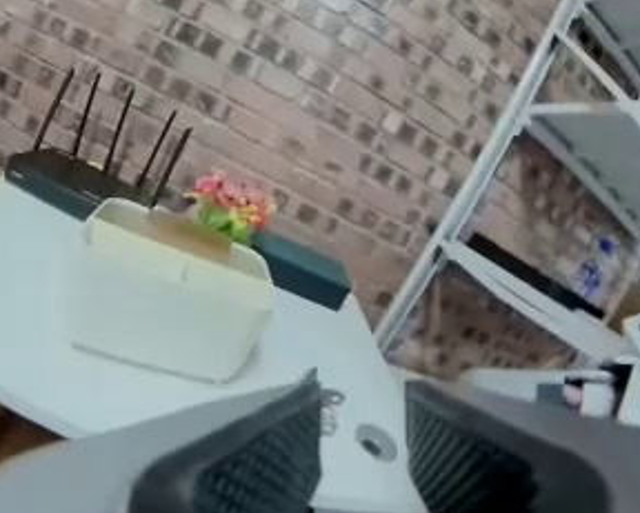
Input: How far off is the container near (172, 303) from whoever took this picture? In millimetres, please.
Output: Its depth is about 305 mm.
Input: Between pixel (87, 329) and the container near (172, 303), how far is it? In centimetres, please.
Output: I'd say 9.5 cm.
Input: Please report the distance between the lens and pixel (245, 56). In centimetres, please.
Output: I'd estimate 67.1 cm.
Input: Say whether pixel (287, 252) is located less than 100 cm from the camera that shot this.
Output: yep
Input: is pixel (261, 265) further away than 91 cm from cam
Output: nope
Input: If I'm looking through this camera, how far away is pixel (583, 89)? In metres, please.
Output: Pixel (583, 89) sits about 0.784 m away.
